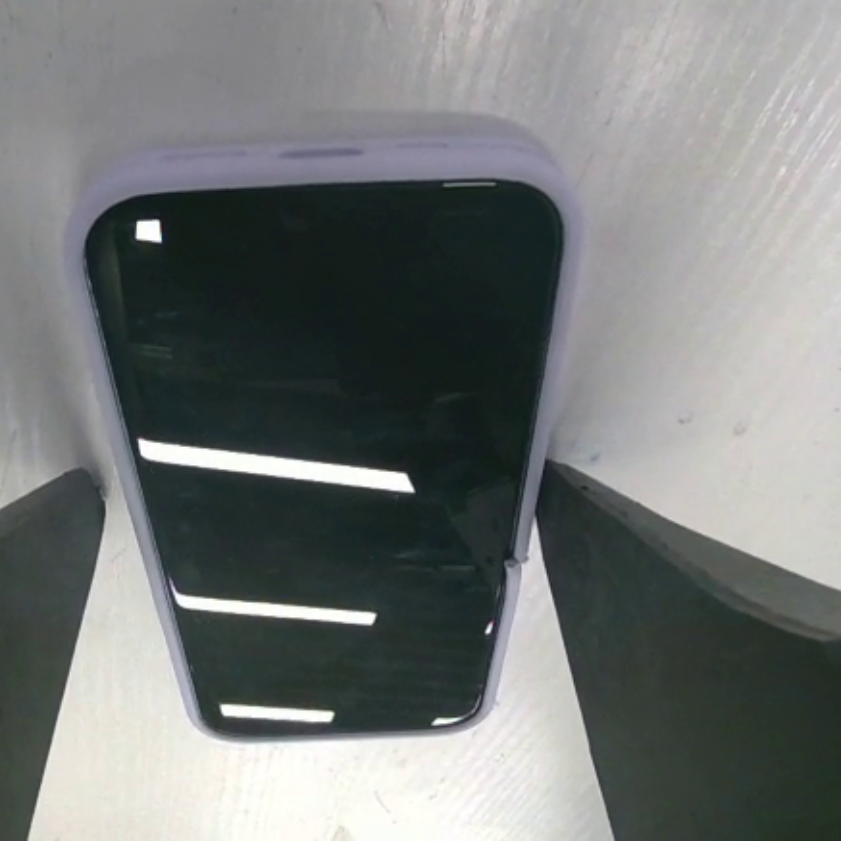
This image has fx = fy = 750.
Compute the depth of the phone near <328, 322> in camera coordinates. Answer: 115 mm
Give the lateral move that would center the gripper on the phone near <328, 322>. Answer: Right by 2 mm
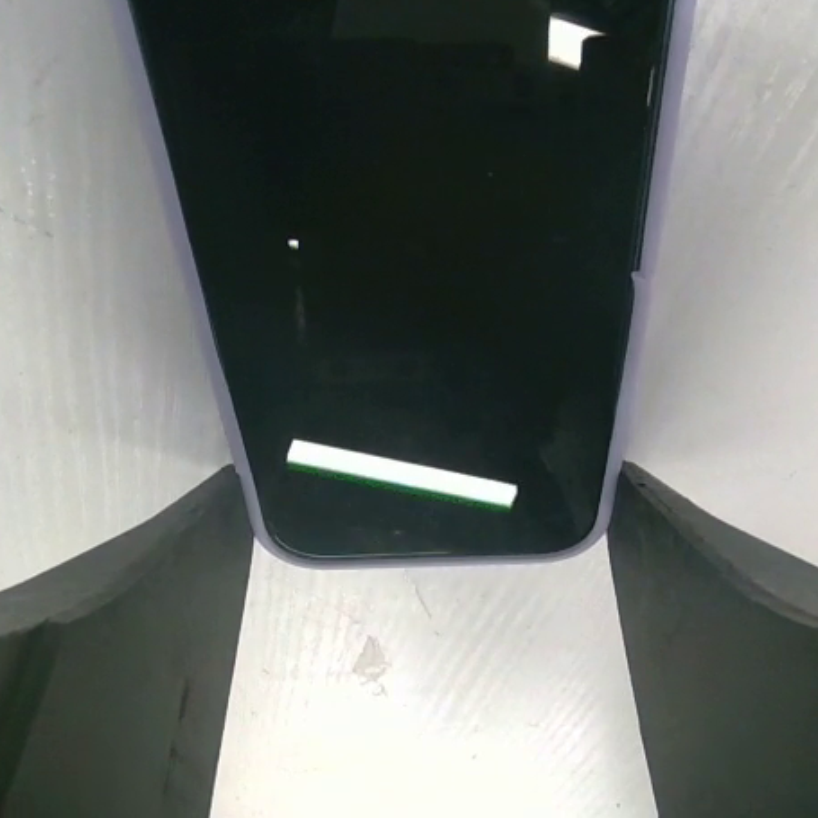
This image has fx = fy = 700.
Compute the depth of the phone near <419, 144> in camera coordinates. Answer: 103 mm
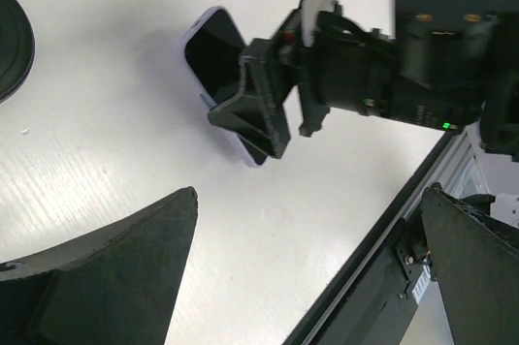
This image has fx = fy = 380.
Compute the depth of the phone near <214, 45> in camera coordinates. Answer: 329 mm
